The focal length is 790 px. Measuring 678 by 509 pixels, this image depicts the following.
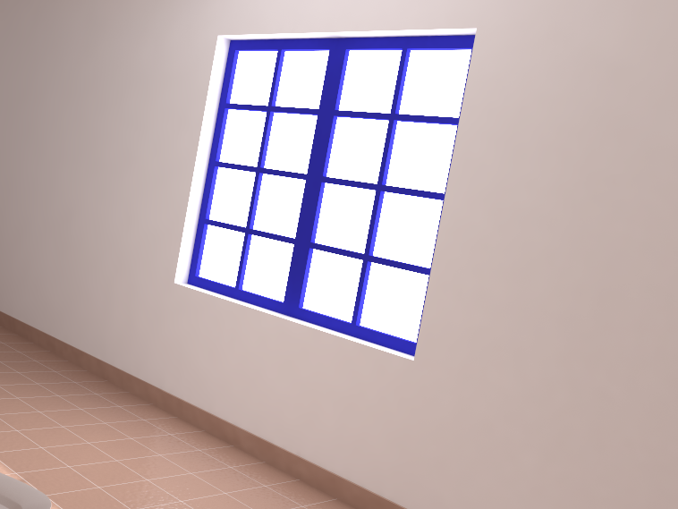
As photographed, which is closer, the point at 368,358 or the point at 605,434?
the point at 605,434

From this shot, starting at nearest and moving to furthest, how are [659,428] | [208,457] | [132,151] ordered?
[659,428] → [208,457] → [132,151]

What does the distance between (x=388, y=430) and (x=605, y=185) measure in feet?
4.52

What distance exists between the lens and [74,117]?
17.7ft

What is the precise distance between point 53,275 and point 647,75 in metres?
4.07

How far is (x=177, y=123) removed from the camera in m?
4.64

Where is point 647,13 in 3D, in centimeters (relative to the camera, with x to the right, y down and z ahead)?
(111, -87, 288)

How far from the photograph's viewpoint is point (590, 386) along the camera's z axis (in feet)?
9.52

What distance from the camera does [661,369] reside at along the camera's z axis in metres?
2.75

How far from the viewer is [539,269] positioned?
307 cm

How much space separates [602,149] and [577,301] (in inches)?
22.3

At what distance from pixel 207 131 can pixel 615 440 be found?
9.10ft

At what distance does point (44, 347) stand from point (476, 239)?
11.2ft

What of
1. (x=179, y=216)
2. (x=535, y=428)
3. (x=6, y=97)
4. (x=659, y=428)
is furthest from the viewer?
(x=6, y=97)

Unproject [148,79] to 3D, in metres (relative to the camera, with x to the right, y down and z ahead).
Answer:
(-1.18, -1.09, 4.87)

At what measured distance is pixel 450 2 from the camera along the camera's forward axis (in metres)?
3.44

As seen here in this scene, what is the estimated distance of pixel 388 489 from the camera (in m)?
3.44

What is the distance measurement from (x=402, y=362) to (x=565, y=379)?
74 centimetres

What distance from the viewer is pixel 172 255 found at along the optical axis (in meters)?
4.57

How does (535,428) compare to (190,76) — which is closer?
(535,428)

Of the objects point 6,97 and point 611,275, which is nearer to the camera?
point 611,275

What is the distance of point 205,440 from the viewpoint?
160 inches

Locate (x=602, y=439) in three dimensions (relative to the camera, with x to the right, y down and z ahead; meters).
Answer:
(0.93, 0.66, 2.86)
